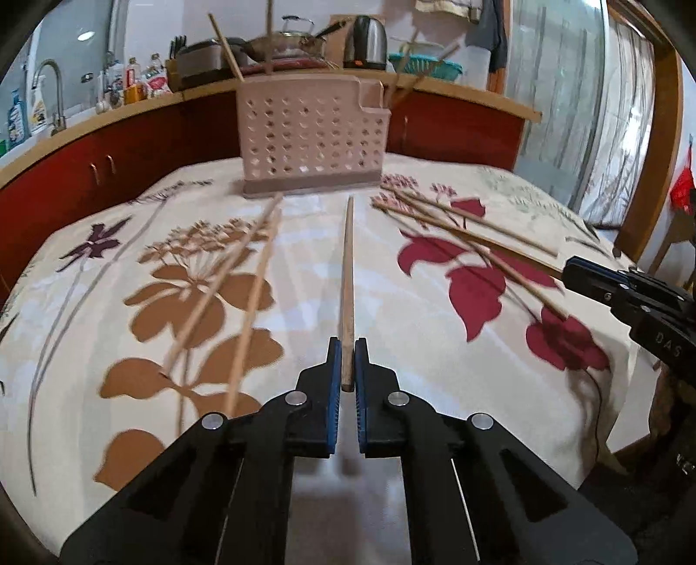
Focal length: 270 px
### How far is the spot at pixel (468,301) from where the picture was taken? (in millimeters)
It's roughly 187 mm from the lens.

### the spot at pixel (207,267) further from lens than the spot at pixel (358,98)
nope

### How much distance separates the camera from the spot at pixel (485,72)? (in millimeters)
Around 682 mm.

